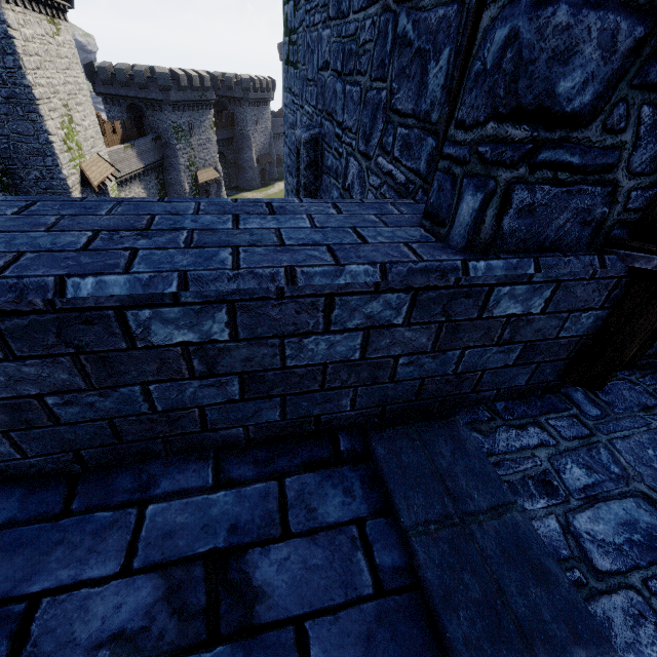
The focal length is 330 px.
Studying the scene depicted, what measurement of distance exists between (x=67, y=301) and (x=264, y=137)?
7390 cm

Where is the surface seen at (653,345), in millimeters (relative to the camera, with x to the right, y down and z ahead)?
(2314, 121, 2340)

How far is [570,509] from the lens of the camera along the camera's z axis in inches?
62.6

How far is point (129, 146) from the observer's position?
36.1m

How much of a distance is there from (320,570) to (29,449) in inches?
53.5

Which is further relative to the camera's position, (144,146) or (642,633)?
(144,146)

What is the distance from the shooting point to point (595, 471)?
1.77m

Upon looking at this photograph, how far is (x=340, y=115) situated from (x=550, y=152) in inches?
119

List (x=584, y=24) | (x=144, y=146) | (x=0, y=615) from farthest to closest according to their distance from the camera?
(x=144, y=146)
(x=0, y=615)
(x=584, y=24)

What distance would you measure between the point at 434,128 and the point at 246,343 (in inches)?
66.7

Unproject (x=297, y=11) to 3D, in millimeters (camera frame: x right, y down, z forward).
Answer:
(-514, -5201, 5395)

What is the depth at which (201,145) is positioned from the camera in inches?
1865

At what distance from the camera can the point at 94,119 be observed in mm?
27109

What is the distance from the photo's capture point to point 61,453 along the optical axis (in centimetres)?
149

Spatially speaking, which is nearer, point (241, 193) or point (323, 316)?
point (323, 316)

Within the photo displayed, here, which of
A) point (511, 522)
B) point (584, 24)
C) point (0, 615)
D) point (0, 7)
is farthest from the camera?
point (0, 7)

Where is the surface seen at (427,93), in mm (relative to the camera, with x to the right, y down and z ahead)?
(604, -1430, 2002)

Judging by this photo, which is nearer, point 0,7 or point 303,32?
point 303,32

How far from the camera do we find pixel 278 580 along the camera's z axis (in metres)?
1.31

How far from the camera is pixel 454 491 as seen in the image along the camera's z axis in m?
1.61

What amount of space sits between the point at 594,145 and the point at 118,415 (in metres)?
2.27

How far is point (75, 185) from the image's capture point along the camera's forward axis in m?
23.0

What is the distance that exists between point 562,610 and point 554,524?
13.9 inches
